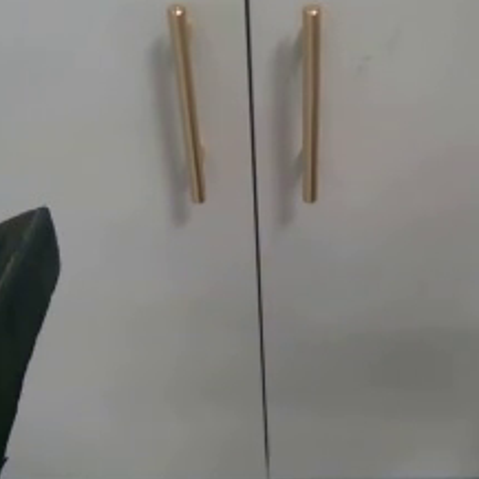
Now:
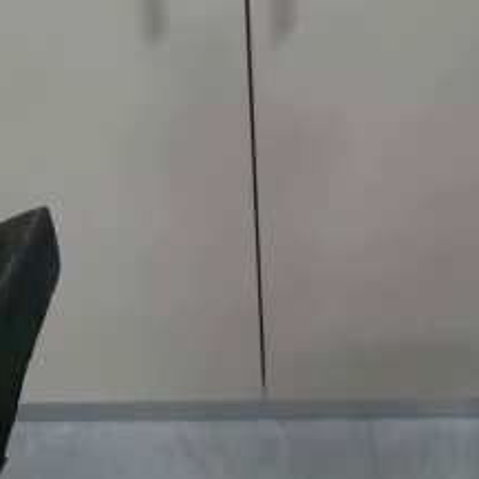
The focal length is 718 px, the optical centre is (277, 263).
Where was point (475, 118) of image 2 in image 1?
[443, 277]
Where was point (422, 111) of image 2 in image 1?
[399, 273]
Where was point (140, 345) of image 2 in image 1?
[160, 439]
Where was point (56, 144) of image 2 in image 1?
[96, 299]
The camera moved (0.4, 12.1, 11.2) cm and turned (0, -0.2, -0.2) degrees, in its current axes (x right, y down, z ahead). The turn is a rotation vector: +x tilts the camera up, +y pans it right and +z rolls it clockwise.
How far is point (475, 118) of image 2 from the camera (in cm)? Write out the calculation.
Same point in image 1: (443, 277)
Lens distortion: small
With the camera's turn undone = (443, 277) rotated by (0, 0.2, 0.2) degrees = (446, 278)
Parallax in y = 278 − 118 = 160 px
Pixels from centre = 278 − 263 = 15 px
Depth = (focal length × move down − pixels from centre × move ahead) ÷ parallax = (718 × 12.1 − 15 × 11.2) ÷ 160 = (8687.8 − 168) ÷ 160 = 8519.8 ÷ 160 = 53.2 cm
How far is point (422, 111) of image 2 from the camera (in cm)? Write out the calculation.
Same point in image 1: (399, 273)
Lens distortion: small
With the camera's turn undone = (399, 273) rotated by (0, 0.2, 0.2) degrees = (402, 273)
Parallax in y = 273 − 111 = 162 px
Pixels from centre = 273 − 263 = 10 px
Depth = (focal length × move down − pixels from centre × move ahead) ÷ parallax = (718 × 12.1 − 10 × 11.2) ÷ 162 = (8687.8 − 112) ÷ 162 = 8575.8 ÷ 162 = 52.9 cm
